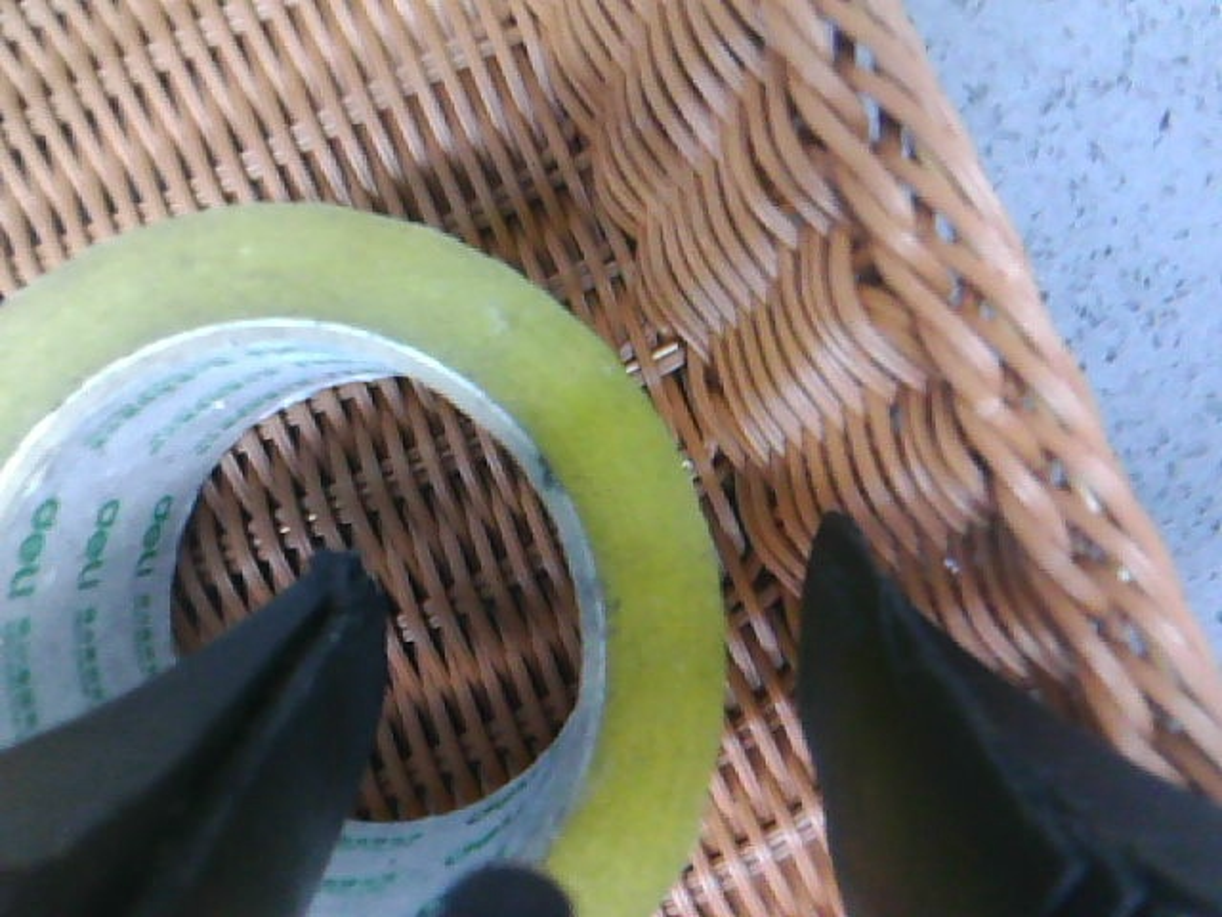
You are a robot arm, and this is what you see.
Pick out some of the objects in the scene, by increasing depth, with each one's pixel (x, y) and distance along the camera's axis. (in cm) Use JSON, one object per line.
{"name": "clear tape roll", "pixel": [128, 369], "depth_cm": 12.1}
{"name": "brown wicker basket", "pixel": [778, 216], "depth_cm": 12.7}

